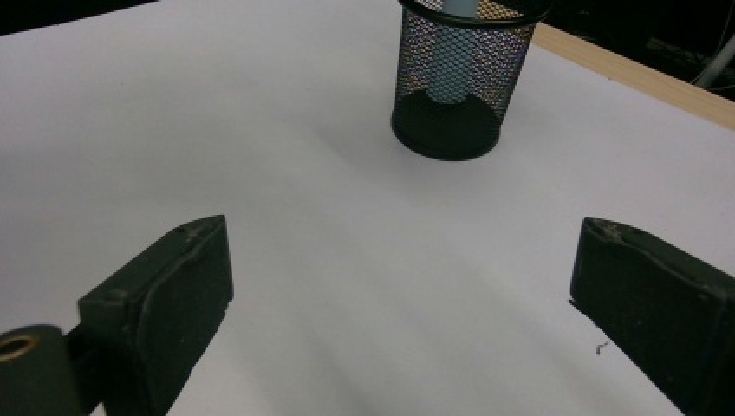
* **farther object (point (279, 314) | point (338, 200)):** point (338, 200)
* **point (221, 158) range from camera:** 26.3 cm
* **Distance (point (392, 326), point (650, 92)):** 35.2 cm
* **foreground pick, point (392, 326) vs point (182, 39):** point (392, 326)
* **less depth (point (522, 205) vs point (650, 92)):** point (522, 205)
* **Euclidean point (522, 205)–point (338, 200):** 11.7 cm
